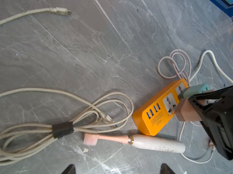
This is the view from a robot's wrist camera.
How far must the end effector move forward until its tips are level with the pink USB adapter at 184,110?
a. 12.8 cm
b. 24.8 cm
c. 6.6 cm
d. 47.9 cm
a.

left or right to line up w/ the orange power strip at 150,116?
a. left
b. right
b.

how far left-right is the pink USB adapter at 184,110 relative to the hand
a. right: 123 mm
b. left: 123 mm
a.

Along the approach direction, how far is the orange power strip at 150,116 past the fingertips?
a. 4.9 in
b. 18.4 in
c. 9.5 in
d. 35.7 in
a.

